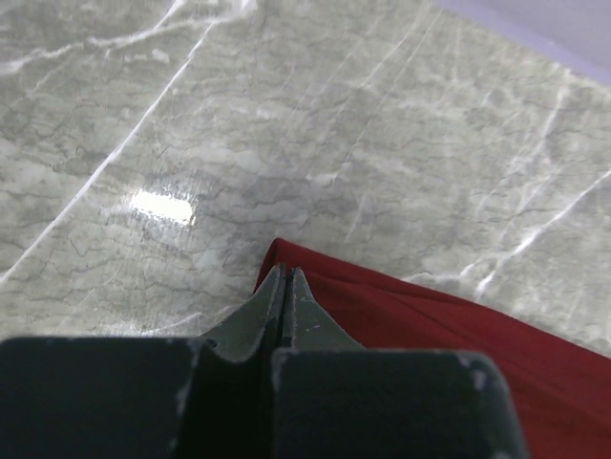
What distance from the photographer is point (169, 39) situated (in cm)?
19.0

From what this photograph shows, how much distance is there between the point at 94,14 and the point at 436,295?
0.240 meters

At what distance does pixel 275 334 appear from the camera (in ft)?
0.276

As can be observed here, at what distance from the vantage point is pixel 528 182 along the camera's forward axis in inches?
9.44

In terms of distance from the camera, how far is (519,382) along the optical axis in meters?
0.244

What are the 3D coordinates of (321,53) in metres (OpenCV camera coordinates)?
(0.010, -0.100, 0.207)

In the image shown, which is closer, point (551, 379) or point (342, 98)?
point (342, 98)

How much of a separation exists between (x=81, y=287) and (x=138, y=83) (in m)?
0.106

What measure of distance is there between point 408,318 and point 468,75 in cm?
15.3

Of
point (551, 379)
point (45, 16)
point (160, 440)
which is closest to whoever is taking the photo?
point (160, 440)

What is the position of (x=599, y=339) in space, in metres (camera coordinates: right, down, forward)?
(0.205, 0.075, 0.257)

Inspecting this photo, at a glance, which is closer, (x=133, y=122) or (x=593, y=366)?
(x=133, y=122)

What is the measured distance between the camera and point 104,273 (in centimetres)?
18.7

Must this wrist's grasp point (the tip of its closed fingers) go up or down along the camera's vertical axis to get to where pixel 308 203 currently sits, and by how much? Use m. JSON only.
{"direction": "up", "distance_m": 0.034}

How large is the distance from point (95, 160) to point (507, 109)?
24.1 cm

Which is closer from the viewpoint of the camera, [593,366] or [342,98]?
[342,98]

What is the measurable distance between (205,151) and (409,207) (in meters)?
0.120

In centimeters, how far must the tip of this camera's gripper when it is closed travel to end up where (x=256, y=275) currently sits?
5.9

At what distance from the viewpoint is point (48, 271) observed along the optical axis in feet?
0.596

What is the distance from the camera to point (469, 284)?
0.233 metres

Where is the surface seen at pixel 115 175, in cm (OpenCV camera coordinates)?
(-9.5, -2.8, 18.7)

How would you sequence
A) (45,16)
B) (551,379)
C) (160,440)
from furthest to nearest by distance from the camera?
1. (551,379)
2. (45,16)
3. (160,440)

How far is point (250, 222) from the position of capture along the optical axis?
202mm

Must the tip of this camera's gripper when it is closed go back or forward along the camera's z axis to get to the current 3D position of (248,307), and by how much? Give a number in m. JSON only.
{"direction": "back", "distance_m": 0.048}

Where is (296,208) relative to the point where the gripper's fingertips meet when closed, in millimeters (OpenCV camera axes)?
(2, -30, 58)

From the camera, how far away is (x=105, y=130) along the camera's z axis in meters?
0.185

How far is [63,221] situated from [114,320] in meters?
0.055
